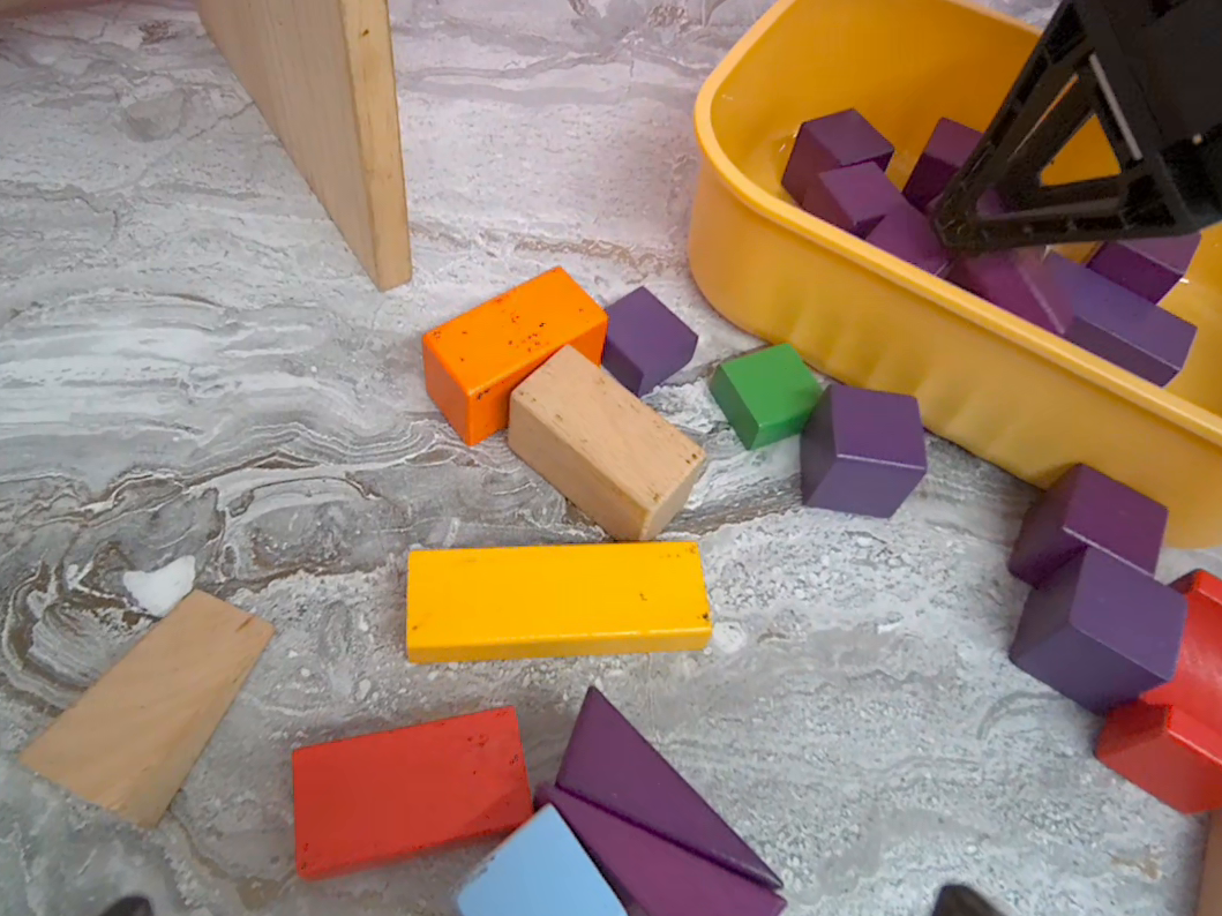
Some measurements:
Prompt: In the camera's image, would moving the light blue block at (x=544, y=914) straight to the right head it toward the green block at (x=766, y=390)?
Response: yes

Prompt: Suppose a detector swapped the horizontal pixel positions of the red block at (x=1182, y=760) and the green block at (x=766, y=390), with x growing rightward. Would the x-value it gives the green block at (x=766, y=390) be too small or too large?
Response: too large

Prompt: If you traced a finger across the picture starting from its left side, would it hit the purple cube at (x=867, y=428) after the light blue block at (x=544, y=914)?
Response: yes

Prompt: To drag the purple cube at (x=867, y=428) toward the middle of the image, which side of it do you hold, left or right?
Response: left

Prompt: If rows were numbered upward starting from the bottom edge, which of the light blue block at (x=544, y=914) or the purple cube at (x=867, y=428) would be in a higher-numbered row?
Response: the purple cube

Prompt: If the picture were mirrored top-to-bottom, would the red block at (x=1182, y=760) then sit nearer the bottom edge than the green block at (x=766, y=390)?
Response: no

